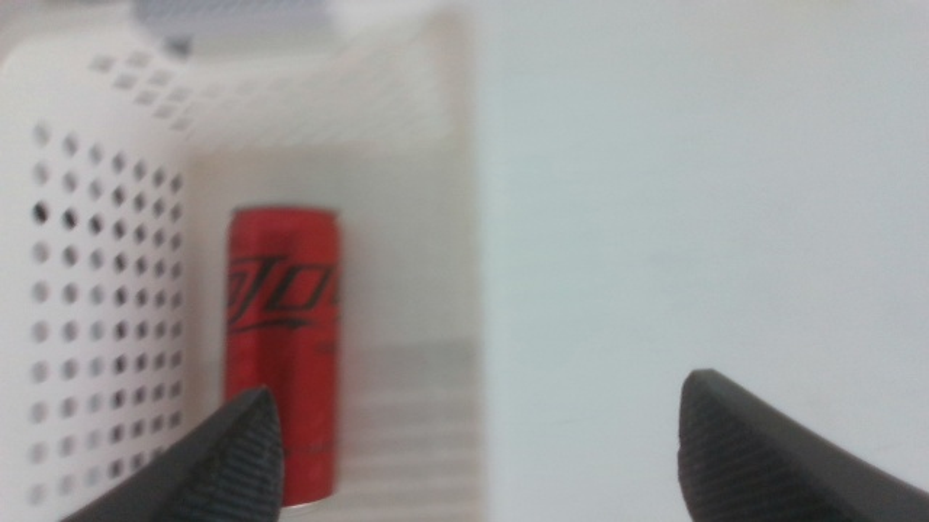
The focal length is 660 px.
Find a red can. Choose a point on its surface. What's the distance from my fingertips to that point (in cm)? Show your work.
Where the fingertips would meet: at (492, 422), depth ≈ 11.9 cm
Red can: at (283, 348), depth ≈ 30.8 cm
Forward = object depth - fingertip depth = 30.8 - 11.9 = 18.9 cm
Right of the fingertips ≈ -9.2 cm
Down from the fingertips ≈ 1.1 cm
Distance = sqrt(forward^2 + right^2 + down^2) = sqrt(18.9^2 + (-9.2)^2 + 1.1^2) = 21.0 cm
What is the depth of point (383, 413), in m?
0.361
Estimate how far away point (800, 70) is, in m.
0.364
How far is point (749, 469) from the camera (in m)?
0.094
